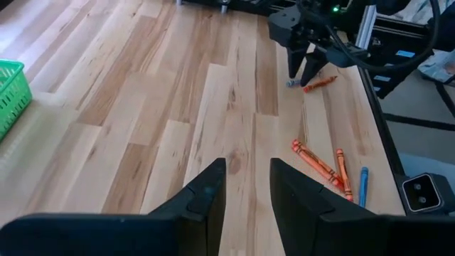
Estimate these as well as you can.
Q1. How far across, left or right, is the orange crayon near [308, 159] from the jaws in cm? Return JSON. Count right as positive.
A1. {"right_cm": 10.9}

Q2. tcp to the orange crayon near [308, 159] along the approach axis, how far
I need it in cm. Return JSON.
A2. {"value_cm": 21.3}

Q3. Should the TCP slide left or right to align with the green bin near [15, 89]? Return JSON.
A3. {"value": "left"}

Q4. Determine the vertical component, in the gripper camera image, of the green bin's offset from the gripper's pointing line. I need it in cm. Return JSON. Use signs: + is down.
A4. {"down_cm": -0.3}

